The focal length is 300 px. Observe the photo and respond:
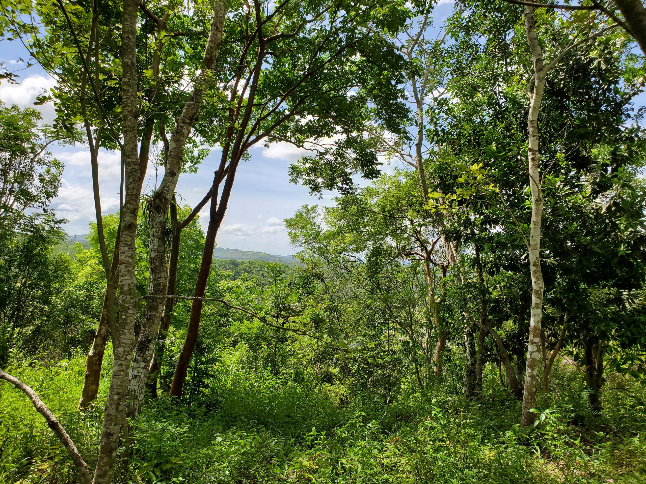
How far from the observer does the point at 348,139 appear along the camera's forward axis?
21.7ft

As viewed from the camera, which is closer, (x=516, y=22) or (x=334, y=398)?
(x=516, y=22)

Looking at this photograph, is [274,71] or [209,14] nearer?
[209,14]

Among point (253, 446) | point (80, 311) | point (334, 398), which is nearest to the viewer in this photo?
point (253, 446)

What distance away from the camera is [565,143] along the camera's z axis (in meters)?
4.61

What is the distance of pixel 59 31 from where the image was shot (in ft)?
7.41

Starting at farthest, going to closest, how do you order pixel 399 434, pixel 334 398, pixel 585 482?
pixel 334 398
pixel 399 434
pixel 585 482

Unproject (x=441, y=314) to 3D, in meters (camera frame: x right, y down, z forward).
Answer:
(2.40, 1.46, 6.01)

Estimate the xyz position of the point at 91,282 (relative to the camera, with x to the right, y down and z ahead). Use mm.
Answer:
(-11372, 2016, 14586)

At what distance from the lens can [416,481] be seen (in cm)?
284

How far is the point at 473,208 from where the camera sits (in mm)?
5031

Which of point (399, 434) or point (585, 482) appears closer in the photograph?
point (585, 482)

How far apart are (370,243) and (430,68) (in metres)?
5.83

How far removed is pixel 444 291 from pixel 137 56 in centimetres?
654

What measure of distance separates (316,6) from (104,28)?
11.7 ft

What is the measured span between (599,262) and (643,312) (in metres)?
0.71

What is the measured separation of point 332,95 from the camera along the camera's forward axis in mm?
5961

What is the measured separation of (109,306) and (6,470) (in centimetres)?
263

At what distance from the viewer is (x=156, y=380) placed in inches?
194

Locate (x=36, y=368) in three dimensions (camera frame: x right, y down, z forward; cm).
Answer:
(-605, 267, 626)

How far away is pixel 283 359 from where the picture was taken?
901 centimetres

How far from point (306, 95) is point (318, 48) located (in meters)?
0.84

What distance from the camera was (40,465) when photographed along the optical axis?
2811mm
